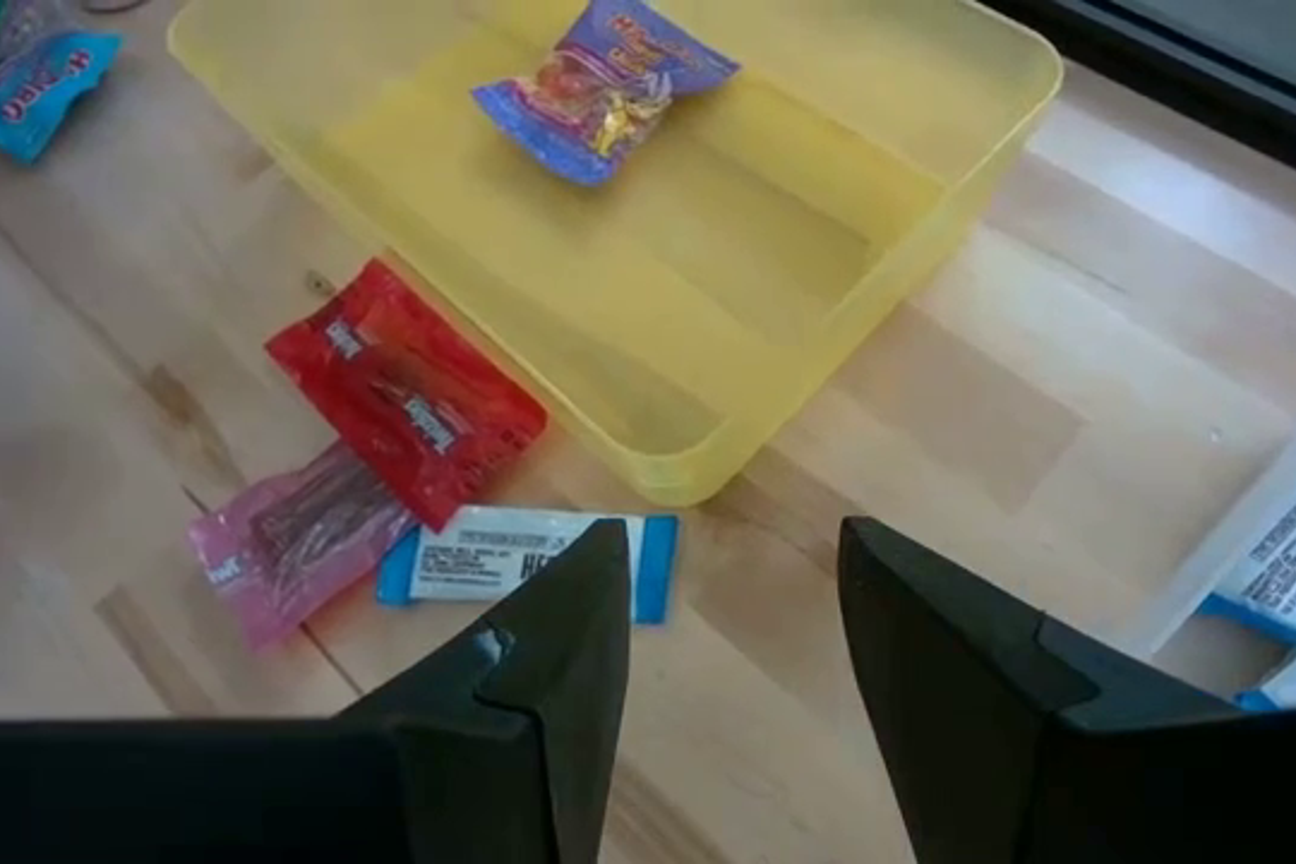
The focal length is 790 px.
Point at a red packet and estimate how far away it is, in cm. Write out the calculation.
Position in the image: (430, 411)
Edge pixels: (348, 441), (458, 337)
Apparent size = √((458 - 348)² + (441 - 337)²) = 151 px
Real size ≈ 5.2 cm
Depth = focal length × real size / apparent size = 790 × 5.2 / 151 = 27.2 cm
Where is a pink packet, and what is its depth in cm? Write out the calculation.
Position in the image: (303, 536)
Edge pixels: (219, 592), (384, 485)
Apparent size = √((384 - 219)² + (592 - 485)²) = 197 px
Real size ≈ 5.9 cm
Depth = focal length × real size / apparent size = 790 × 5.9 / 197 = 23.7 cm
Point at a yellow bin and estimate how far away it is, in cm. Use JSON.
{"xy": [680, 289], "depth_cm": 28.8}
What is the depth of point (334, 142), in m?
0.331
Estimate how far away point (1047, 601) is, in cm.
23.3
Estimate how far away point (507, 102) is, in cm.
31.3
